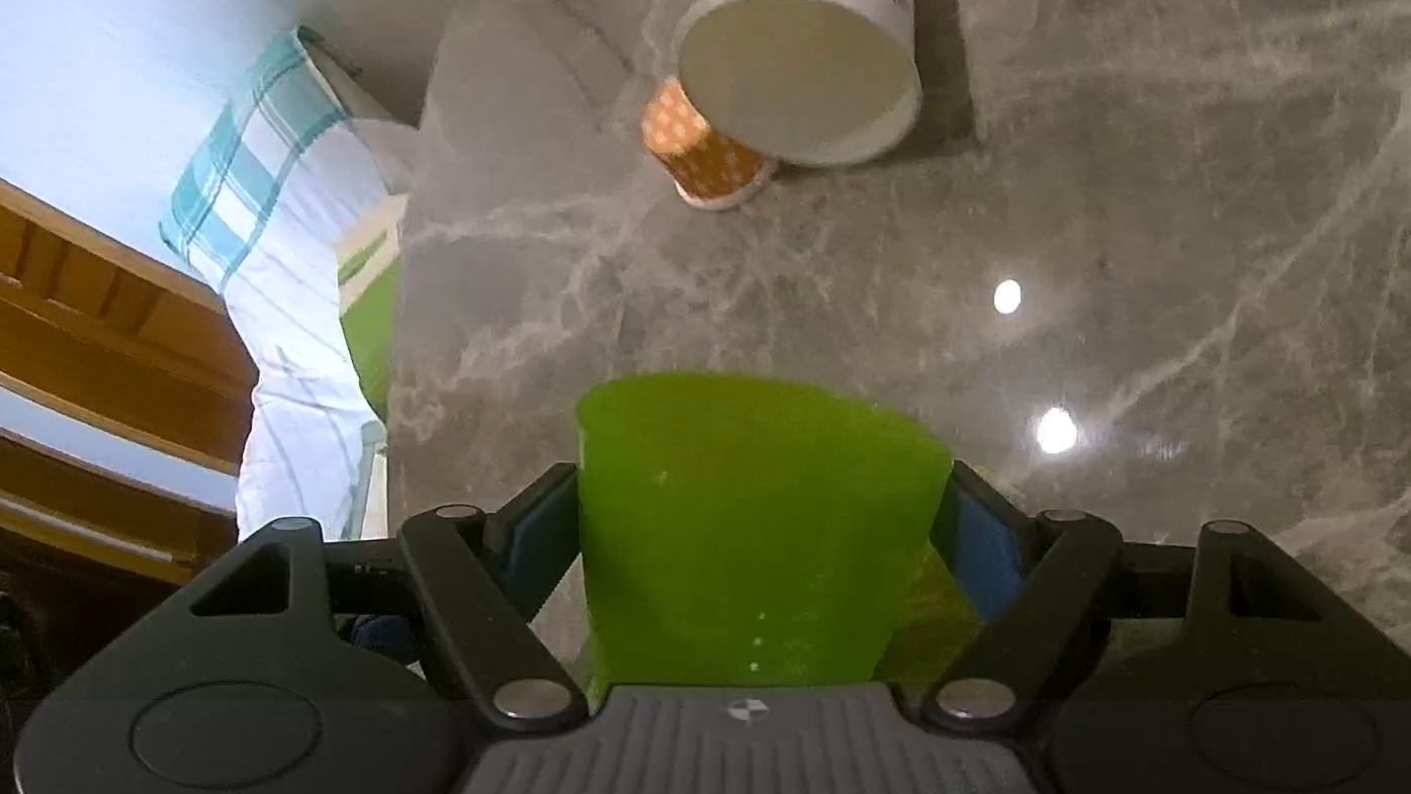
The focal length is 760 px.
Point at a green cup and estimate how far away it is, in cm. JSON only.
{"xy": [754, 516], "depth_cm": 10.7}
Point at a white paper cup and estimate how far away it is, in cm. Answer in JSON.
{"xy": [798, 46], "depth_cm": 19.9}
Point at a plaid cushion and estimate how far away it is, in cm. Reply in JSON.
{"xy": [281, 105], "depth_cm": 70.9}
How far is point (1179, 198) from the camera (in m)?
0.170
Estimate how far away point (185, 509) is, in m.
1.957
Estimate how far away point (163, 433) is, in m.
1.558
